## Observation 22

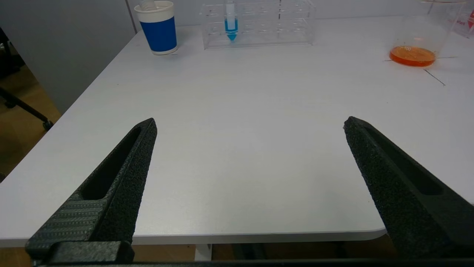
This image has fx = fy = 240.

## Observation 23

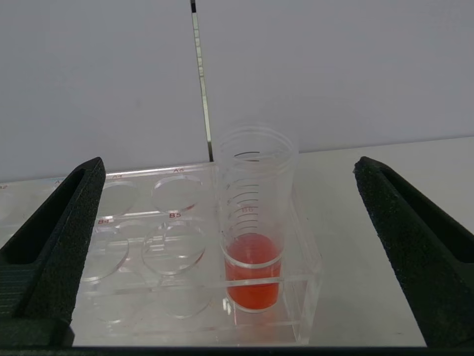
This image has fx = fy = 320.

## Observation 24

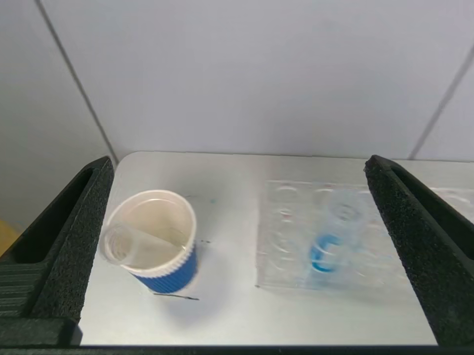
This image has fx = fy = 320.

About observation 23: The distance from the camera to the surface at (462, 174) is three hundred six millimetres.
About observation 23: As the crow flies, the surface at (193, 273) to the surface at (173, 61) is one hundred sixty-five millimetres.
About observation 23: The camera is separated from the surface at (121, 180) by three hundred three millimetres.
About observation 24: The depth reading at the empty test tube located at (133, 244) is two hundred seventy-three millimetres.
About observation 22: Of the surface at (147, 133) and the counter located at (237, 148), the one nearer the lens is the surface at (147, 133).
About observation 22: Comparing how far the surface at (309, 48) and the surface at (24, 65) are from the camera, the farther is the surface at (24, 65).
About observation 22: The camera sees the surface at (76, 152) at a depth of three hundred six millimetres.
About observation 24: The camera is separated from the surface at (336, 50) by three hundred sixteen millimetres.
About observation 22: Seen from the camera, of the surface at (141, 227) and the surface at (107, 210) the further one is the surface at (141, 227).
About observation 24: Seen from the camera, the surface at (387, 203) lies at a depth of one hundred ten millimetres.
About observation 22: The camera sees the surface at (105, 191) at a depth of eighty-three millimetres.
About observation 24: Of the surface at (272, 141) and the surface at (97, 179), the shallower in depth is the surface at (97, 179).
